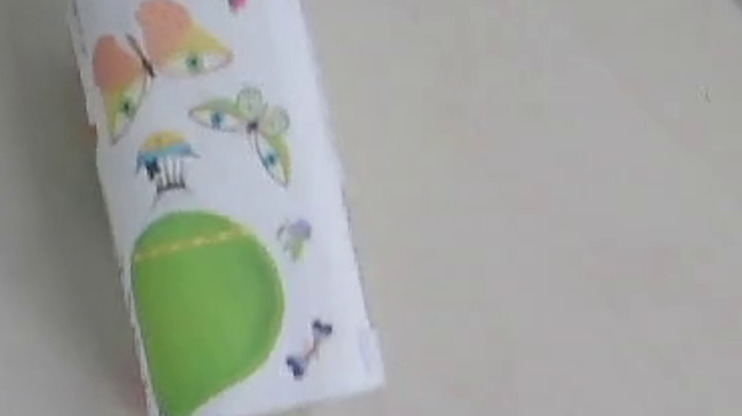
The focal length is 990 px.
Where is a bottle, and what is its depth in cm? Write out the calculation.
Location: (218, 165)
Endpoints: (126, 292), (350, 244)
Span in pixels = √((350 - 126)² + (292 - 244)²) = 229 px
Real span ≈ 5.8 cm
Distance from the camera = focal length × real span / span in pixels = 990 × 5.8 / 229 = 25.1 cm
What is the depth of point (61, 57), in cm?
30.2
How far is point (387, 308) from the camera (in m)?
0.311
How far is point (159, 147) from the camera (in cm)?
24.2
